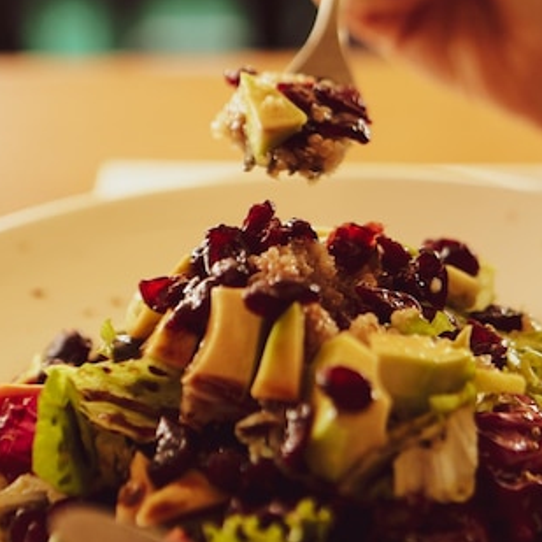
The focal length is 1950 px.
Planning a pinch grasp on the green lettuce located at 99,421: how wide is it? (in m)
0.039

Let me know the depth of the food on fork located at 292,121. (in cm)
51.0

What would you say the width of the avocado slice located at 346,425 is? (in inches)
0.7

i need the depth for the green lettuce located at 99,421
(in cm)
46.1

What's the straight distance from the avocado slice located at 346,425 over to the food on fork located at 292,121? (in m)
0.105

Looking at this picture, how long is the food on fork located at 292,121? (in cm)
4.0

